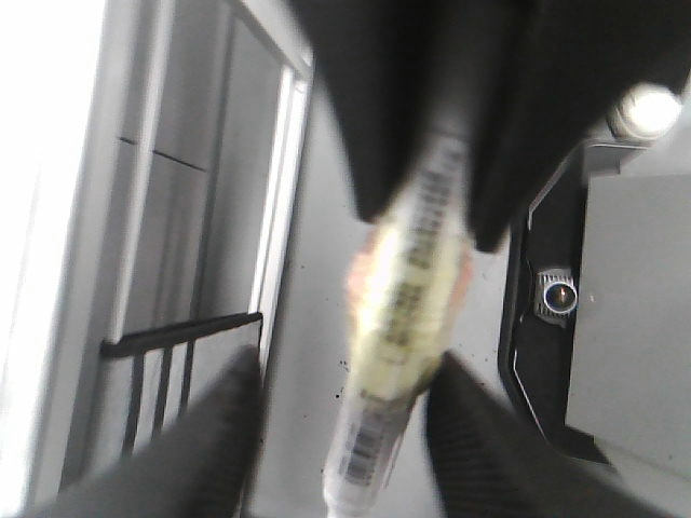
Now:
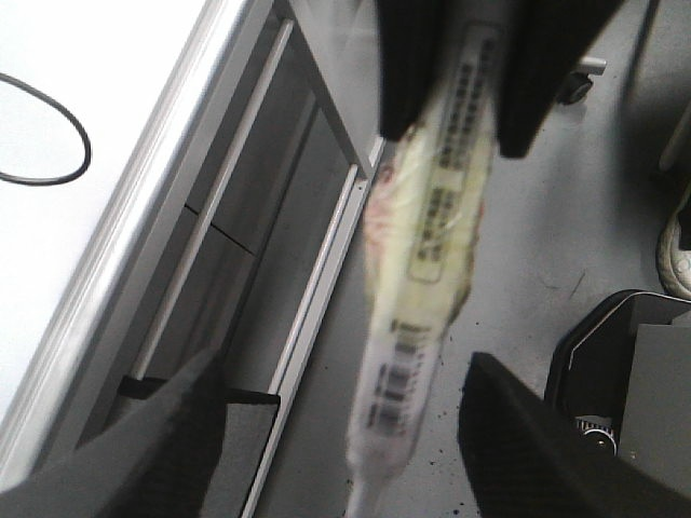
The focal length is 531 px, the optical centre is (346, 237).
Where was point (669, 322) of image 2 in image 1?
[619, 169]
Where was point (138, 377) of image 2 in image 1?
[116, 337]
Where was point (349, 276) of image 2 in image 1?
[308, 175]
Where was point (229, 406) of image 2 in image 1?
[213, 336]
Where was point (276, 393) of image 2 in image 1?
[258, 308]
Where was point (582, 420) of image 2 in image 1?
[544, 275]
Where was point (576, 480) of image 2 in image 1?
on the gripper
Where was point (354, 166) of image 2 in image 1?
[291, 69]
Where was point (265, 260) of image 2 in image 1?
[220, 172]
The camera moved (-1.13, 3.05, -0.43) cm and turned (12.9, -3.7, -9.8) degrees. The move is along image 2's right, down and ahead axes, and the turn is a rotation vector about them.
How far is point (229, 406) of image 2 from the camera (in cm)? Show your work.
In image 1: (213, 336)
Lens distortion: small
With the camera's turn undone = (213, 336) rotated by (-12.9, 3.7, 9.8) degrees = (215, 441)
Parallax in y = 441 − 406 = 35 px
Pixels from centre = 441 − 237 = 204 px
Depth = (focal length × move down − pixels from centre × move ahead) / parallax = (531 × 3.05 − 204 × (-0.43)) / 35 = (1619.55 − (-87.72)) / 35 = 1707.27 / 35 = 48.8 cm
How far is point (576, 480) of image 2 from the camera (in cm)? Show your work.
In image 1: it moves with the camera, so can't triangulate
Depth ≈ 7.0 cm
